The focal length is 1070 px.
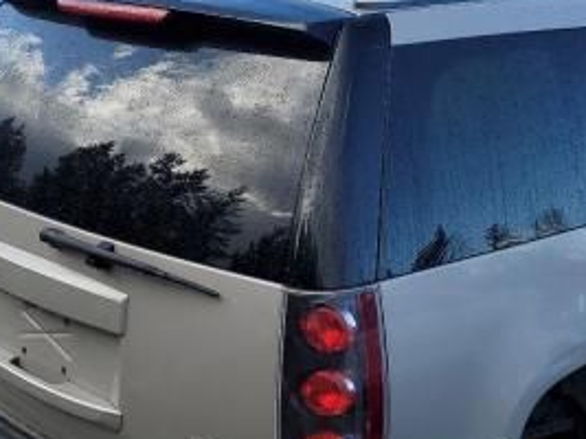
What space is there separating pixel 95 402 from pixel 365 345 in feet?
2.52

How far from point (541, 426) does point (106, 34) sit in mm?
1613

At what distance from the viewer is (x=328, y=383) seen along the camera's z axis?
2301 mm

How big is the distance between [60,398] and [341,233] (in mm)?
931

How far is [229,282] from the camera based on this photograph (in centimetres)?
238

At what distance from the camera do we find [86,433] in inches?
109

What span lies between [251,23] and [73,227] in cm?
68

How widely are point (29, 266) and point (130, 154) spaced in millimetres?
417

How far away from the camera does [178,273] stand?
8.06ft

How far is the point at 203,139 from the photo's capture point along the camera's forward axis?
2.54 meters

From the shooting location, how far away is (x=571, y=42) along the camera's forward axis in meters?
2.95

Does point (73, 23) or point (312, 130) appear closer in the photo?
point (312, 130)

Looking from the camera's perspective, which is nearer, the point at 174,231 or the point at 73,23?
the point at 174,231

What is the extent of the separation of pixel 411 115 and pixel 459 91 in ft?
0.68

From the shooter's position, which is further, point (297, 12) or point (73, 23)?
point (73, 23)

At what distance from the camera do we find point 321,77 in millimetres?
2406

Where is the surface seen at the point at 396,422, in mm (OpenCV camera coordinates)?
(231, 456, 2371)

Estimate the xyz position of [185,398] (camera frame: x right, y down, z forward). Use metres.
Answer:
(-0.24, 0.41, 2.48)

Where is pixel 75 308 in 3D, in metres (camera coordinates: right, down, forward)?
(-0.53, 0.22, 2.69)

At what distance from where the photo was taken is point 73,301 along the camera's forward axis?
2.69 metres

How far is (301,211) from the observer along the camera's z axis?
2321 millimetres
